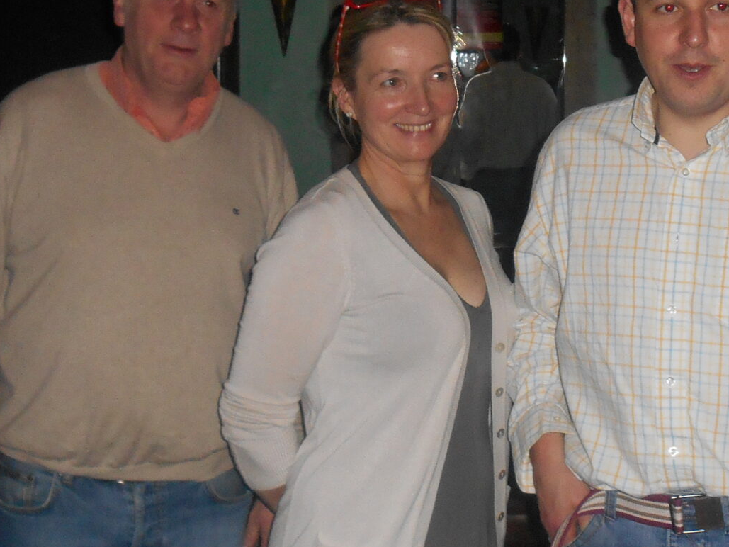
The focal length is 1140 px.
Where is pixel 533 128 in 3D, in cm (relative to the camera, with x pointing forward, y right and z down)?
(335, 50, -43)

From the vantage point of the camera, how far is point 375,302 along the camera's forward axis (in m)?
1.60

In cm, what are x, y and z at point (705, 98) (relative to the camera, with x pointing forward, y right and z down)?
(145, 45, -23)

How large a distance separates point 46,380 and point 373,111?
2.24 ft

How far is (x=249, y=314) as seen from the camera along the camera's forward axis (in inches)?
64.2

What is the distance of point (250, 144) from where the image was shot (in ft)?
6.68

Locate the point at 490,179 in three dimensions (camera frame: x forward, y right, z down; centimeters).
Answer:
(339, 38, -28)

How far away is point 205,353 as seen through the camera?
6.15 ft

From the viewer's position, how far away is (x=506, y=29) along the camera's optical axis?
331 centimetres

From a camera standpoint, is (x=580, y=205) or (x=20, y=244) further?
(x=20, y=244)

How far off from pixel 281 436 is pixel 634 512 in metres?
0.51

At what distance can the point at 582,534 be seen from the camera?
158cm

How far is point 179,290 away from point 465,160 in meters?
1.68

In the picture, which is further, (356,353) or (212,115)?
(212,115)

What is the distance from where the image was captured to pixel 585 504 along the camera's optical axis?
157 centimetres

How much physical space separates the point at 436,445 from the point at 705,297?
0.43 meters

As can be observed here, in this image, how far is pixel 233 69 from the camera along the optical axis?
3.32 metres

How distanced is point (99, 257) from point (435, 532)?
688mm

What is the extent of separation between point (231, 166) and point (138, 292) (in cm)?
28

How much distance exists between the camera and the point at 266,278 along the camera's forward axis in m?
1.61
